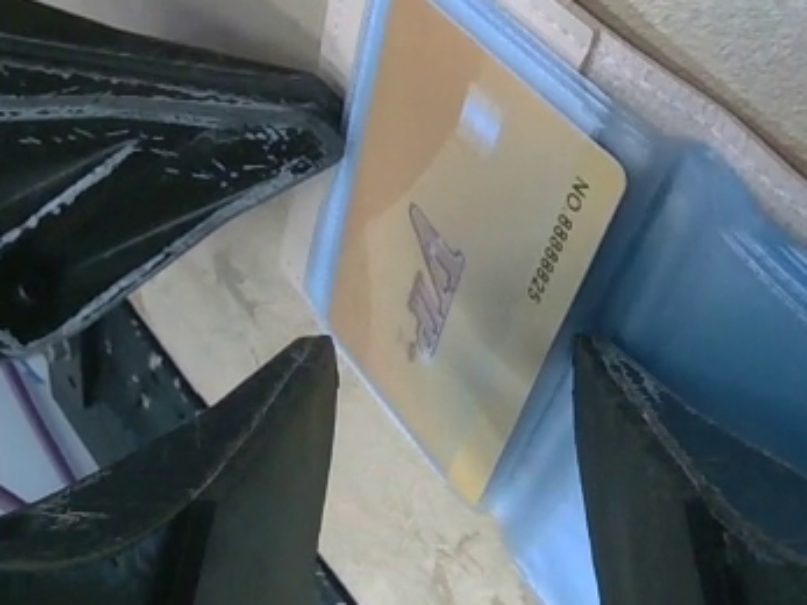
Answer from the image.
how far r the fingers from the gold card
Answer:
2.6cm.
